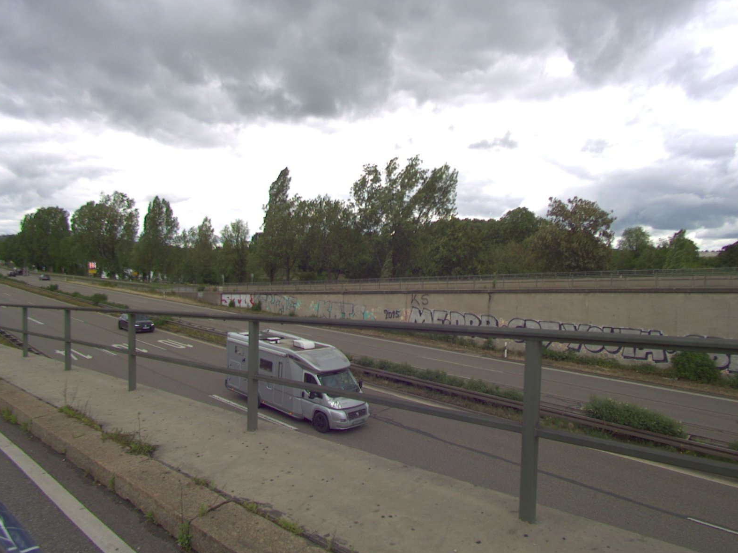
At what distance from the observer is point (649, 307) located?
29431 mm

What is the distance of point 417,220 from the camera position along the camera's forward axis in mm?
59312

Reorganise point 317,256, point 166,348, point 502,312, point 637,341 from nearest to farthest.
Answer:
point 637,341, point 166,348, point 502,312, point 317,256

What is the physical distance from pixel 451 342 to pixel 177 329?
23.1 metres

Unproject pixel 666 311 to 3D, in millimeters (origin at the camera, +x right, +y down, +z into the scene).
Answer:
(18159, 2094, 28871)

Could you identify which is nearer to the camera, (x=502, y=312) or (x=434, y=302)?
(x=502, y=312)

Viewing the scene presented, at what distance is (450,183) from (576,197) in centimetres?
2094

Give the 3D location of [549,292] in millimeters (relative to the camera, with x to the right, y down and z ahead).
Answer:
(12788, 1128, 33390)

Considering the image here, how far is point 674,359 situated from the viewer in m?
28.6

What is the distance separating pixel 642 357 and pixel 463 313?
503 inches

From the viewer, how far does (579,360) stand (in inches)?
1241

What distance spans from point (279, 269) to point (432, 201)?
1146 inches

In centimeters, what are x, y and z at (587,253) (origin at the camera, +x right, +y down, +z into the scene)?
(1868, -191, 4029)

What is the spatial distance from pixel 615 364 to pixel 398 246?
39.2 metres

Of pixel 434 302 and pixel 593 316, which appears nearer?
pixel 593 316

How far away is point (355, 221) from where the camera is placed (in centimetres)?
6056

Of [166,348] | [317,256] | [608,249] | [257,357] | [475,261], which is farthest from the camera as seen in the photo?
[317,256]

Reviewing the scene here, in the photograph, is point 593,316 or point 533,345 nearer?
point 593,316

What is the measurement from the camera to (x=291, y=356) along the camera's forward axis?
19244 mm

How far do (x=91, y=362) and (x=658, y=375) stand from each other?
34101 mm

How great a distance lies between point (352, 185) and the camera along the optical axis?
62603mm

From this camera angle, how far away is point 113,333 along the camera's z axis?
39156 mm

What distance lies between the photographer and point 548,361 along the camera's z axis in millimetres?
32336
